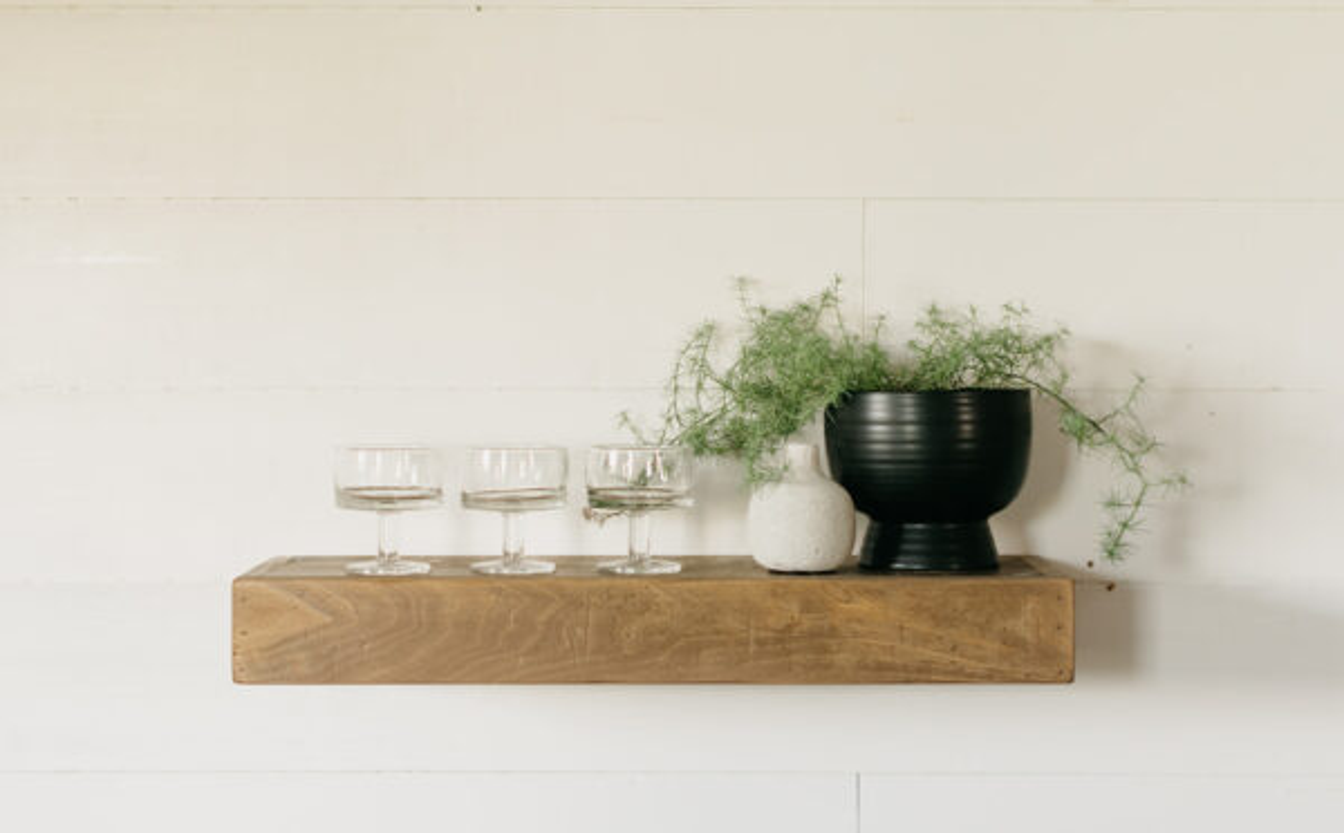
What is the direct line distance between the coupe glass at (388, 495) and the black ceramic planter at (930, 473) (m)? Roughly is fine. 0.4
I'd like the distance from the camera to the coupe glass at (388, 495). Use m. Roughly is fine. 1.6
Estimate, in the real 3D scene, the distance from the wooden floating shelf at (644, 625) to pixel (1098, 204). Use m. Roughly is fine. 0.6
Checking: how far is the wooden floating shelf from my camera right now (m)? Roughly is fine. 1.5
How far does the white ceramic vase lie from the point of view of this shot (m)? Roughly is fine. 1.6
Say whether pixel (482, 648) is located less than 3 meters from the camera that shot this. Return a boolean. True
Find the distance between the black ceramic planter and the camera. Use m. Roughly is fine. 1.5
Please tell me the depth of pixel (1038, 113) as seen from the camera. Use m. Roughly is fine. 1.7
